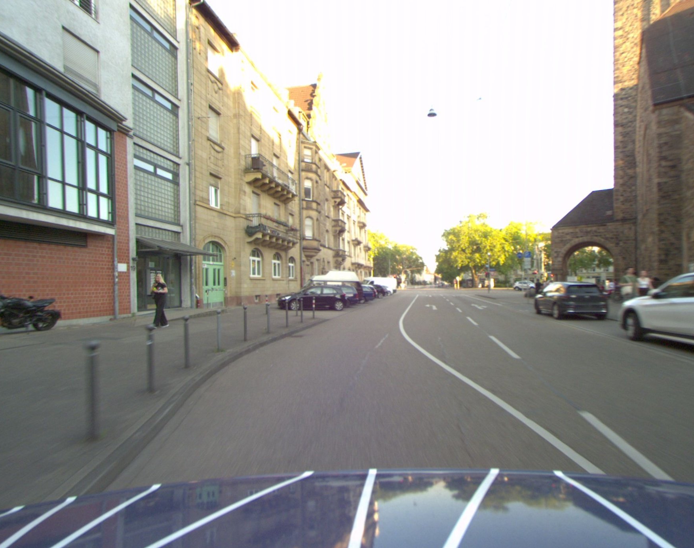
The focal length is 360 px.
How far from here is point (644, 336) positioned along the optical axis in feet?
25.0

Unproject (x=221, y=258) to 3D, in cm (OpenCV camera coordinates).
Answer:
(-706, -84, 2133)

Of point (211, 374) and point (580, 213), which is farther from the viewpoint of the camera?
point (580, 213)

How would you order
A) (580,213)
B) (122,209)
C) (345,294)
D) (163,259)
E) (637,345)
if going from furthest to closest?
(580,213)
(345,294)
(163,259)
(122,209)
(637,345)

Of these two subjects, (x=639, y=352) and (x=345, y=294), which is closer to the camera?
(x=639, y=352)

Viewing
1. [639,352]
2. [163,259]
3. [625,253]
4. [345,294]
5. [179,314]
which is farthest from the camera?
[625,253]

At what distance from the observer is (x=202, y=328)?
42.1 ft

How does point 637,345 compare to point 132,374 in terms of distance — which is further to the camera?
point 637,345

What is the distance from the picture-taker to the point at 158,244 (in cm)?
1560

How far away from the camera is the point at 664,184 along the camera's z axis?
1803 cm

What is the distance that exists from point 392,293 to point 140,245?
121ft

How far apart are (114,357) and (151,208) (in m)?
10.3

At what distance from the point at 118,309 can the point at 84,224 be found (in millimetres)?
3437

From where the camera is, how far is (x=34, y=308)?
10.2m

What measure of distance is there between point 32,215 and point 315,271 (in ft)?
89.1

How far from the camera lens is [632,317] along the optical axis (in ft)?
26.7

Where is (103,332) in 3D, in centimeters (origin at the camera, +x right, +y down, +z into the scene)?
(-727, 180, 1136)

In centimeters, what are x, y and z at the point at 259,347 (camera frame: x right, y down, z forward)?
(-227, 195, 959)

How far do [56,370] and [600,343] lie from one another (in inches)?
461

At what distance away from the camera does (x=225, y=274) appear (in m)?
21.3

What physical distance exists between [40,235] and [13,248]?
0.84 m

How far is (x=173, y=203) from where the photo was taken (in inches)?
702

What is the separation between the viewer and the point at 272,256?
26.2 m
